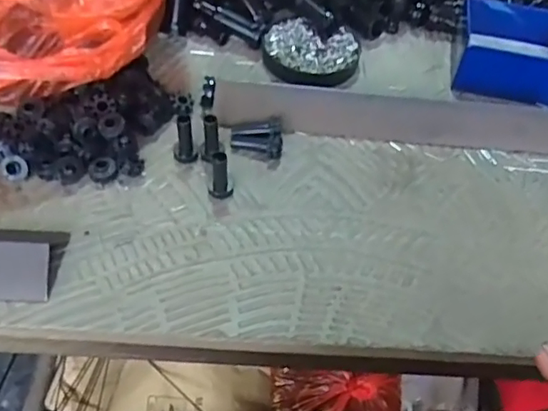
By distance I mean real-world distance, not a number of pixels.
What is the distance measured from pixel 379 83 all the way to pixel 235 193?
0.183 m

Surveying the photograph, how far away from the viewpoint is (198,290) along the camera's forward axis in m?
0.351

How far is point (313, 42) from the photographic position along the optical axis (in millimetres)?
506

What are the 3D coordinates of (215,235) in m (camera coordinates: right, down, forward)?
(-0.039, 0.020, 0.379)

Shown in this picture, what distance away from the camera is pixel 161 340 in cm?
33.2

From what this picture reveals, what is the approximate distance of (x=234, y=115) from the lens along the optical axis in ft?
1.460

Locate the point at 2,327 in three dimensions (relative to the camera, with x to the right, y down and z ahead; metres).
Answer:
(-0.157, 0.071, 0.332)

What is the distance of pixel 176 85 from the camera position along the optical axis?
47.2 cm

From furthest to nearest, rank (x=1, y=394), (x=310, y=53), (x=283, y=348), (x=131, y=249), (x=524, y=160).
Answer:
(x=1, y=394)
(x=310, y=53)
(x=524, y=160)
(x=131, y=249)
(x=283, y=348)

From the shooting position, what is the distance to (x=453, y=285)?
1.193 ft

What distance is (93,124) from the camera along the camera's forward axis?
1.321 feet

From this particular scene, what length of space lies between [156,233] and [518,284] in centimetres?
24.1

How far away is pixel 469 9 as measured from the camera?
51.4 cm

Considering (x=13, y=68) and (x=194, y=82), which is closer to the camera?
(x=13, y=68)

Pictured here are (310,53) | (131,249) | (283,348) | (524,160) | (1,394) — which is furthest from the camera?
(1,394)

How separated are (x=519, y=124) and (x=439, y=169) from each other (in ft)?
0.258

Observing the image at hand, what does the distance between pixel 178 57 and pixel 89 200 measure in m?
0.170

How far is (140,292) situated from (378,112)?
230mm

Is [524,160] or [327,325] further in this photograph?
[524,160]

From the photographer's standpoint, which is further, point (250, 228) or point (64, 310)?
point (250, 228)

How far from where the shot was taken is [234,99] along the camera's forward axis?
442mm

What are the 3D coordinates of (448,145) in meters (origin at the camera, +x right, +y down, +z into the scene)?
(0.140, -0.048, 0.450)

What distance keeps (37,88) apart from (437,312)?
12.60 inches
